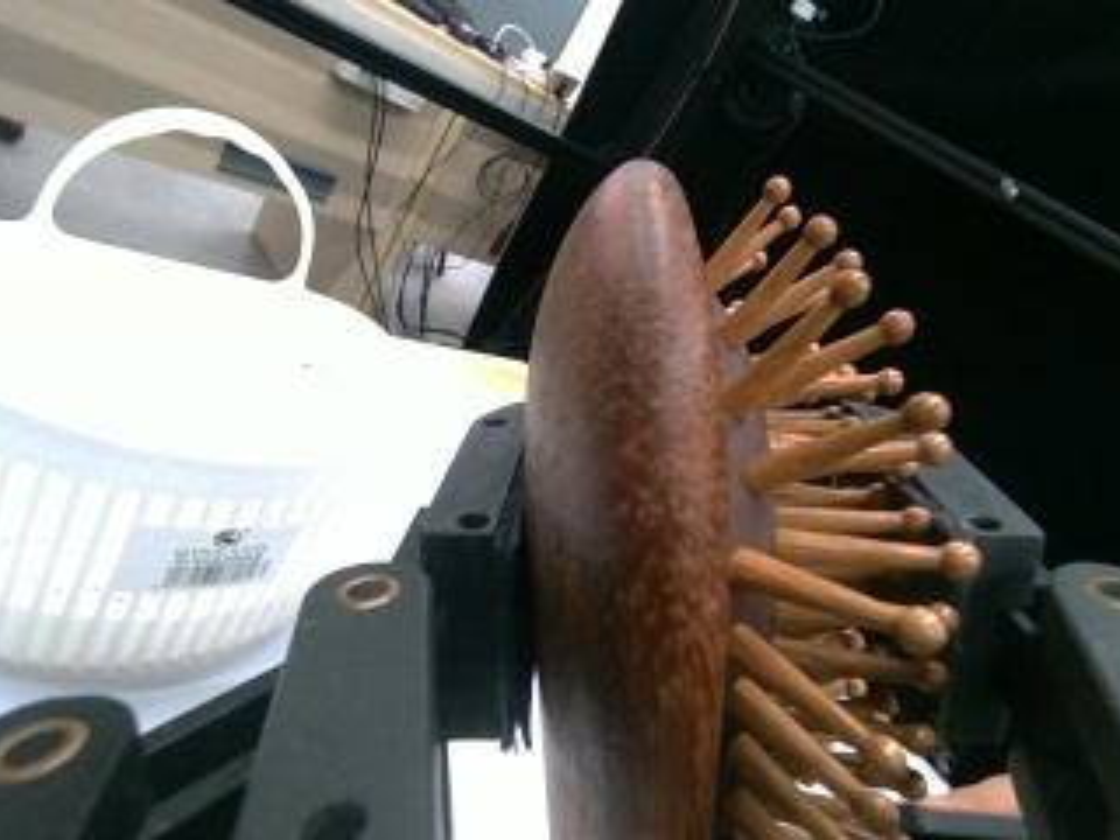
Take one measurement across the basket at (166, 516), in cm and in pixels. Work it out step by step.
Actual size ≈ 18.0 cm
Edges: (131, 117), (131, 670)
Apparent size = 670 − 117 = 553 px
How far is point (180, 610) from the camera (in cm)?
24.3
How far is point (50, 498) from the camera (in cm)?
20.1
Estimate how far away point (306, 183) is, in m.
1.463
